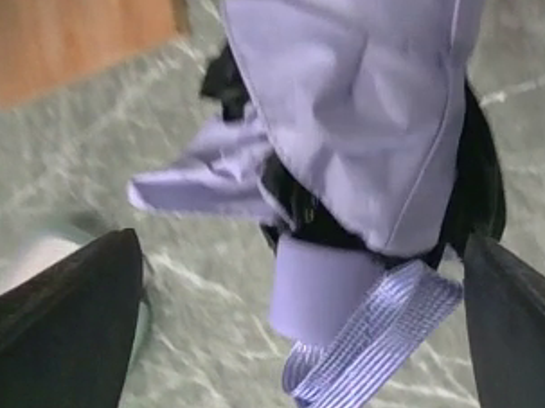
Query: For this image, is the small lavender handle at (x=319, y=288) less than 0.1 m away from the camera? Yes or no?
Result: no
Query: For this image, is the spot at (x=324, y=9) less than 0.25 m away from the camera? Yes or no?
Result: yes
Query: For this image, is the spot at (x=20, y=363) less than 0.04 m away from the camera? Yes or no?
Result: no
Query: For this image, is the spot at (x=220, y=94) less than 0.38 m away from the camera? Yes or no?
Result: yes
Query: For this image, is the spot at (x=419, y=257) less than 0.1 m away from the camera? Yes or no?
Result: no
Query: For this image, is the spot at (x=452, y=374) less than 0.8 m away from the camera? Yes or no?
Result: yes
